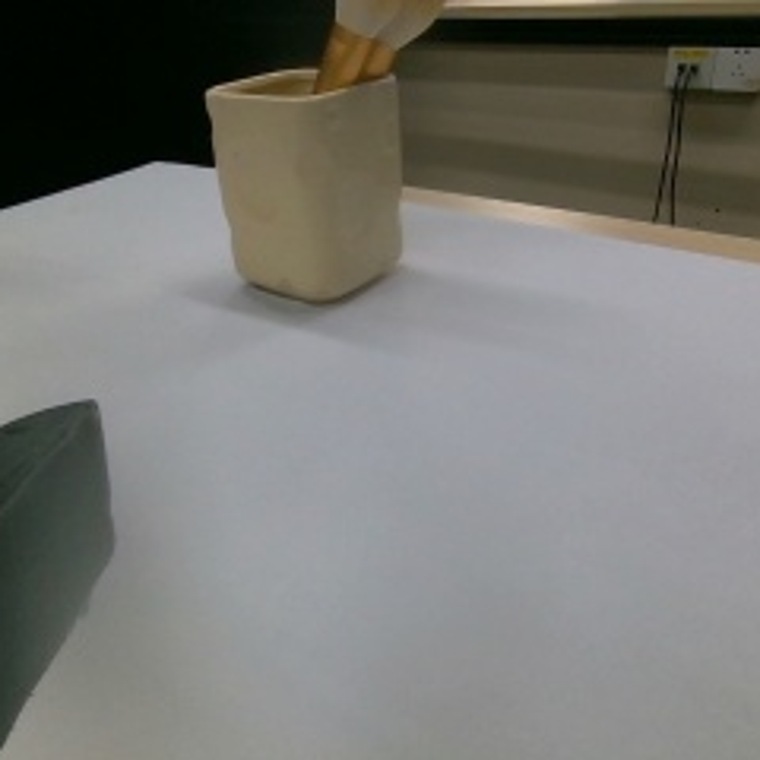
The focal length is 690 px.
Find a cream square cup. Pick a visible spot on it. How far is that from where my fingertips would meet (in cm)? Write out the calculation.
Where the fingertips would meet: at (433, 419), depth ~ 11.2 cm
Cream square cup: at (308, 153), depth ~ 33.0 cm
Ahead = object depth - fingertip depth = 33.0 - 11.2 = 21.8 cm
Right of the fingertips ~ -4.3 cm
Down from the fingertips ~ -11.5 cm
Distance = sqrt(ahead**2 + right**2 + down**2) = sqrt(21.8**2 + (-4.3)**2 + (-11.5)**2) = 25.0 cm
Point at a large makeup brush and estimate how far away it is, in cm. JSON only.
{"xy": [353, 49], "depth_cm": 34.3}
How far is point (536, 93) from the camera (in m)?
1.496
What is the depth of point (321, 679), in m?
0.181
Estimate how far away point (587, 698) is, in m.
0.172
